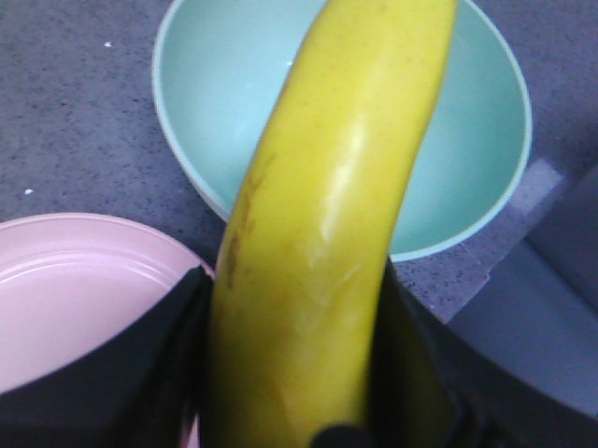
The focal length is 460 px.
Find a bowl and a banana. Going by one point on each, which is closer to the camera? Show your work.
Bowl: at (201, 104), depth ≈ 27.1 cm
Banana: at (327, 234), depth ≈ 9.3 cm
Comparison: 9.3 < 27.1
Answer: banana
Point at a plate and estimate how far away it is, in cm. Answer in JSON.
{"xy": [76, 299], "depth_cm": 25.4}
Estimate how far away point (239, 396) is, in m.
0.094
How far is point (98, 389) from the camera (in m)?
0.068
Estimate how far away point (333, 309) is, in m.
0.092
